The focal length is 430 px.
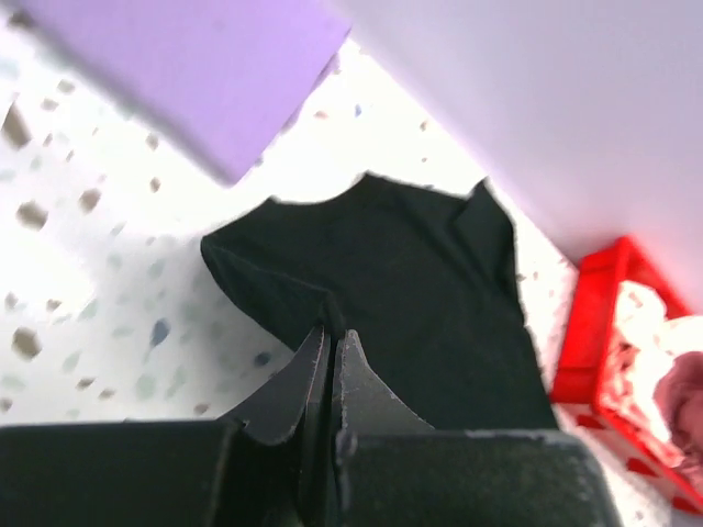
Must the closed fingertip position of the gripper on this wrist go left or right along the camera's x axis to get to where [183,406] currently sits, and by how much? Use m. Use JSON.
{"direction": "left", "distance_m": 0.130}

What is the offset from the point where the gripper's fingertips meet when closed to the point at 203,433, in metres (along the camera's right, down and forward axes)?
(-0.004, -0.011, -0.115)

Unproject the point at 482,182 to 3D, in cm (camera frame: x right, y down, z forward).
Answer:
(17.3, -11.8, 59.7)

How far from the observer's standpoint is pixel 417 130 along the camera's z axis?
0.549 metres

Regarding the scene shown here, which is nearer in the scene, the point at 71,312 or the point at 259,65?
the point at 71,312

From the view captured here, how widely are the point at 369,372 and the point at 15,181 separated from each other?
1.093ft

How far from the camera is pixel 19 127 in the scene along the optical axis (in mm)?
312

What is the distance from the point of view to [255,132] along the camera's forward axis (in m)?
0.383

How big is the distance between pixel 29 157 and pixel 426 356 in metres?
0.400

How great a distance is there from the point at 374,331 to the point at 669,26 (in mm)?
412

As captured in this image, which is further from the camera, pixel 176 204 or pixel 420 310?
pixel 420 310

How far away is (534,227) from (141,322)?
1.807 ft

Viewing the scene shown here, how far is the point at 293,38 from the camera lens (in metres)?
0.425

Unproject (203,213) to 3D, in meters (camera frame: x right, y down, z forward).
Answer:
(-0.136, -0.047, 0.376)

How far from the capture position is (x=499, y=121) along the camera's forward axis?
56.2 centimetres

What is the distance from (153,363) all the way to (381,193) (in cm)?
29.3

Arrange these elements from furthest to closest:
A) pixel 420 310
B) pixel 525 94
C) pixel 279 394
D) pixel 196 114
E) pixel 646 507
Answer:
pixel 646 507 > pixel 525 94 > pixel 420 310 > pixel 196 114 > pixel 279 394

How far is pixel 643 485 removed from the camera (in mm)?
677

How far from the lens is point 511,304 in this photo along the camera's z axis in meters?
0.567

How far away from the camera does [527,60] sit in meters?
0.485

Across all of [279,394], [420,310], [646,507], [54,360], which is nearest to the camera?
[279,394]

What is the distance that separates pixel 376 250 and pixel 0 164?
0.327 m

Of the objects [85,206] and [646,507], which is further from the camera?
[646,507]

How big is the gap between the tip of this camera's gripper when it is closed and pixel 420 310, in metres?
0.344

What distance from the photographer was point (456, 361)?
1.628 feet

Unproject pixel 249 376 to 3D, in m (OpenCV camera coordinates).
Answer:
(-0.094, 0.094, 0.370)

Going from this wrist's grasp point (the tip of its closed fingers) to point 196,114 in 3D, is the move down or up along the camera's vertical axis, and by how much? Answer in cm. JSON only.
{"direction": "up", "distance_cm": 15.3}
